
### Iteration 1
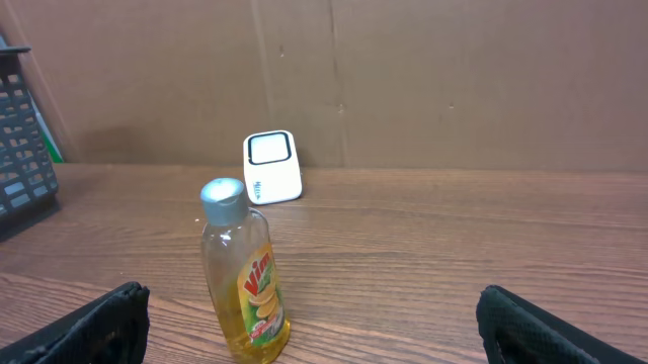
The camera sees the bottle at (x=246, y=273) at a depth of 243 mm.
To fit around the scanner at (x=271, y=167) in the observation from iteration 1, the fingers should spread 90 mm.

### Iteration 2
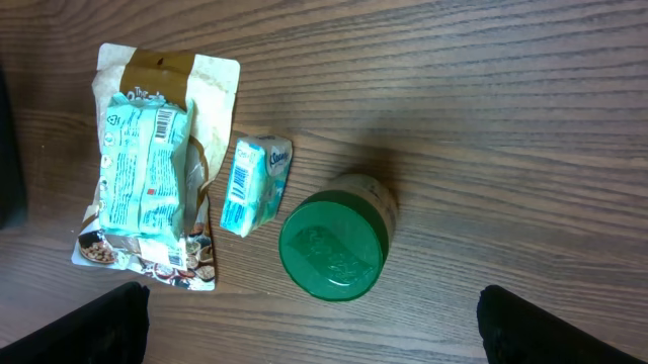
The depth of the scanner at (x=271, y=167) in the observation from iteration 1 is 534 mm.
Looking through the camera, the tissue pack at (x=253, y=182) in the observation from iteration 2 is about 239 mm away.
